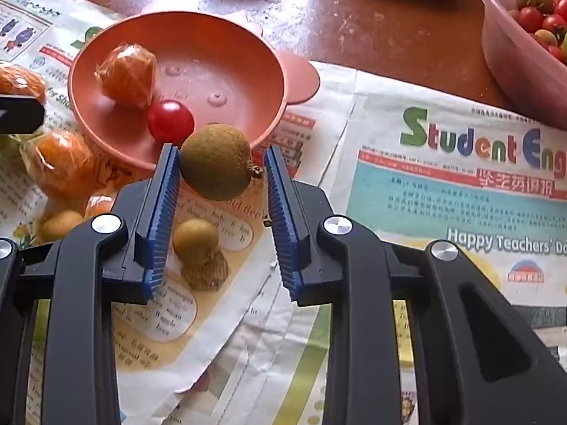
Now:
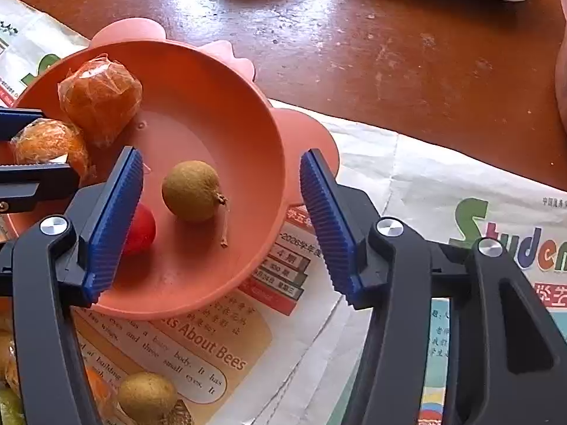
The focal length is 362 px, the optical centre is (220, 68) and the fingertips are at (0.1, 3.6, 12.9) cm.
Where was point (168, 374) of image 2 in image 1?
[210, 223]
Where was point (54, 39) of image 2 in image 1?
[96, 17]
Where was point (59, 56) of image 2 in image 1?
[102, 27]
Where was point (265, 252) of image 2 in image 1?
[270, 140]
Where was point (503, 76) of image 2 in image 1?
[438, 39]
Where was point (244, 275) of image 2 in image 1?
[255, 156]
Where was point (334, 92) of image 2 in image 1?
[310, 47]
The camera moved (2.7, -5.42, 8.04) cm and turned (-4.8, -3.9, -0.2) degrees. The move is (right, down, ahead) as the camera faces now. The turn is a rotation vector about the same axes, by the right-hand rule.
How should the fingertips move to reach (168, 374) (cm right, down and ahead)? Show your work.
Same point in image 1: (210, 223)
Lens distortion: too large to triangulate
Depth ≈ 10.7 cm
Right of the camera ≈ -2.2 cm
Down from the camera ≈ 12.5 cm
From the fingertips = (right, down, depth) − fingertips = (-2.2, 12.5, 10.7) − (0.1, 3.6, 12.9) = (-2.3, 8.9, -2.2) cm
Between the fingers? no
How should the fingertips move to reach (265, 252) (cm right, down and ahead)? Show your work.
Same point in image 1: (270, 140)
Lens distortion: too large to triangulate
Depth ≈ 11.9 cm
Right of the camera ≈ 1.6 cm
Down from the camera ≈ 6.7 cm
From the fingertips = (right, down, depth) − fingertips = (1.6, 6.7, 11.9) − (0.1, 3.6, 12.9) = (1.5, 3.1, -1.0) cm
Between the fingers? no
